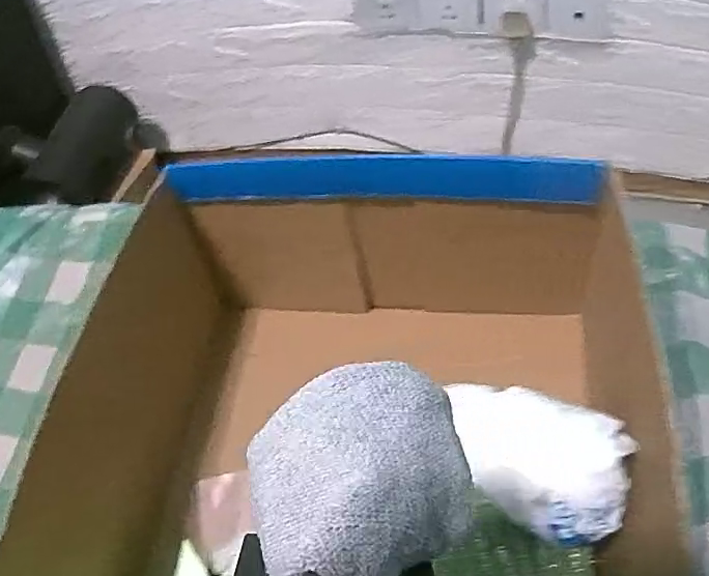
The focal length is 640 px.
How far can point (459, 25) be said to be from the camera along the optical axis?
81.0cm

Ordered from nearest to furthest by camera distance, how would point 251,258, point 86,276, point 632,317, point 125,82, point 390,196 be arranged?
point 632,317, point 390,196, point 251,258, point 86,276, point 125,82

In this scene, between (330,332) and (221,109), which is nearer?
(330,332)

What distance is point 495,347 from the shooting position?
1.144ft

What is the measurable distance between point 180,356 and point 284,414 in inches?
9.04

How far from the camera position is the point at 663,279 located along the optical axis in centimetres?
34.3

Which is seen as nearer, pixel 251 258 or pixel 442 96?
pixel 251 258

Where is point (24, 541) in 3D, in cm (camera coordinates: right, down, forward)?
(-12.1, 8.9, 19.6)

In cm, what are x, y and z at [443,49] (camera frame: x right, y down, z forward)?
(12.4, -33.7, 84.4)

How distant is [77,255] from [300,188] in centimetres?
21.5

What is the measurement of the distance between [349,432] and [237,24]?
2.884ft

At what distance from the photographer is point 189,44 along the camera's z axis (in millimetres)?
900

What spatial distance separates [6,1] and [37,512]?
87.1cm

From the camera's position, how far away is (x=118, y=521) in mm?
261

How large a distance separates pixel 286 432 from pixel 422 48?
2.734ft

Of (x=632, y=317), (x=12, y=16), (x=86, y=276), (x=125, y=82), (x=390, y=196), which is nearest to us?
(x=632, y=317)

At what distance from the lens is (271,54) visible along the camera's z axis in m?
0.900

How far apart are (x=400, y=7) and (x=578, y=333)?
2.033ft

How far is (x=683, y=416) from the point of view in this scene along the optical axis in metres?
0.288

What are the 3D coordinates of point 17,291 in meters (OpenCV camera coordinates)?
(-0.248, -0.004, 0.425)

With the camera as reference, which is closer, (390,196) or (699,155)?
(390,196)

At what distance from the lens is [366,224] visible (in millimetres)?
327

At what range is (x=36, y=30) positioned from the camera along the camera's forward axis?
0.862 meters
